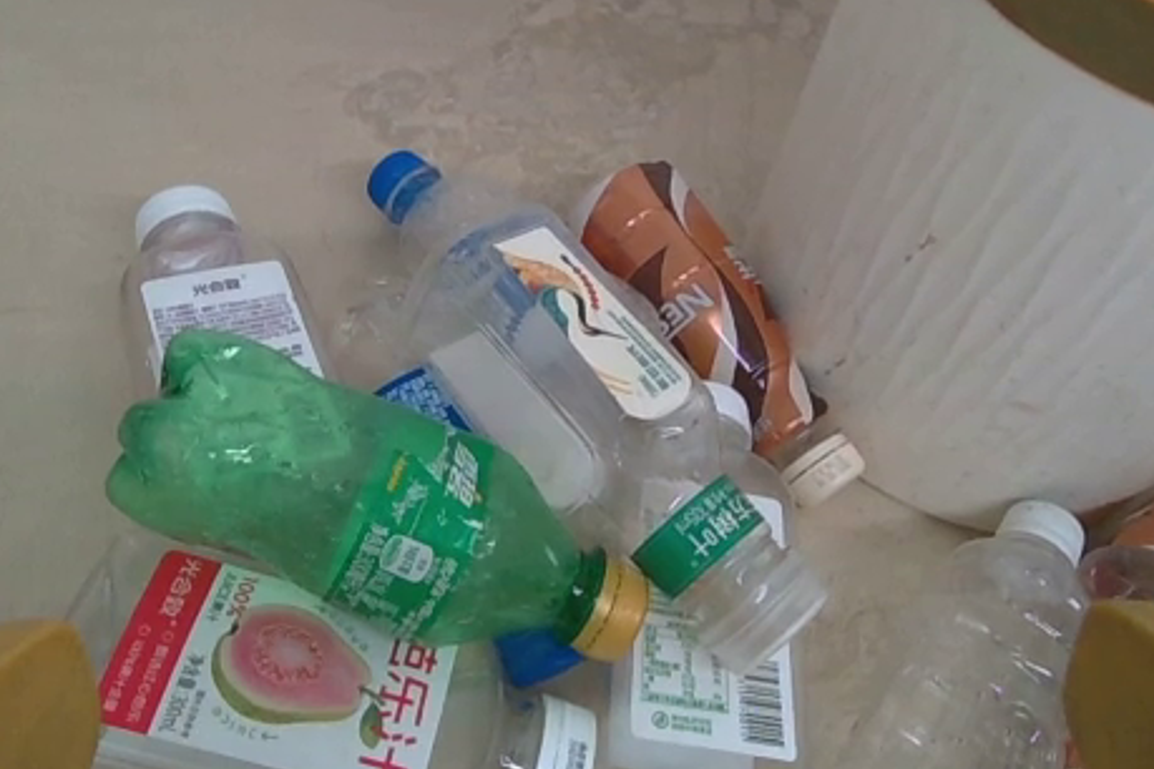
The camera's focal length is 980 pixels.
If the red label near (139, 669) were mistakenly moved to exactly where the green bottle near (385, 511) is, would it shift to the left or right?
right
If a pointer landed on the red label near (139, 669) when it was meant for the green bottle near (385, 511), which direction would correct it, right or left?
right
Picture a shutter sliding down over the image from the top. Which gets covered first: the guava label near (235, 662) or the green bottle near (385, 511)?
the green bottle
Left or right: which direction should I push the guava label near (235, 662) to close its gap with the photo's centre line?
right
